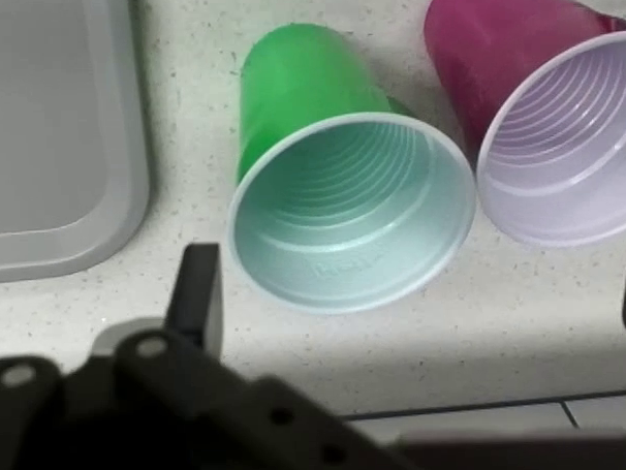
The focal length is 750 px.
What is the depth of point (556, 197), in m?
0.316
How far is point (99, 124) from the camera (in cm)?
36.3
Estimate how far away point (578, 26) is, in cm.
26.0
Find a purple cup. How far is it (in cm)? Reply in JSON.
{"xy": [586, 93], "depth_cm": 33.1}
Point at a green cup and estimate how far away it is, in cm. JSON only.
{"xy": [351, 207], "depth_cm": 33.6}
